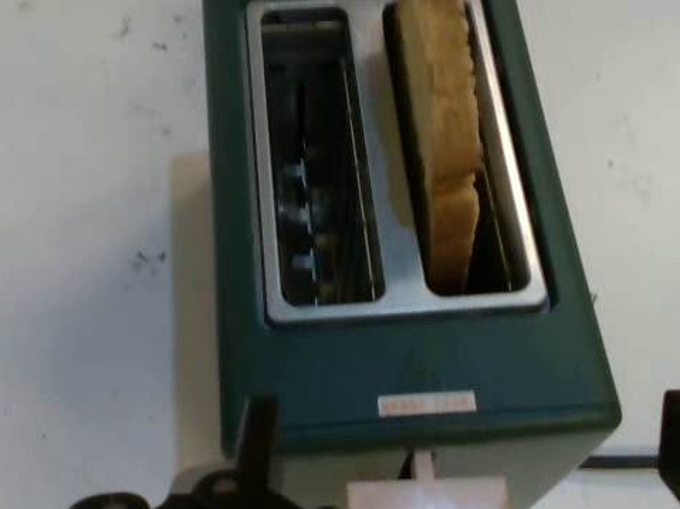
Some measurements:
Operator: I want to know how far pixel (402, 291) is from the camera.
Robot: 11.2 inches.
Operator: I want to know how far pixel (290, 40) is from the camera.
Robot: 14.0 inches.
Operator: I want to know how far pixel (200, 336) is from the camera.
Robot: 17.5 inches.
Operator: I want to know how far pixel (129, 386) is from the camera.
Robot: 17.0 inches.
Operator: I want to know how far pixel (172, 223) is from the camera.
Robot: 18.8 inches.
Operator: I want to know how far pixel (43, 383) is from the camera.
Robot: 16.9 inches.
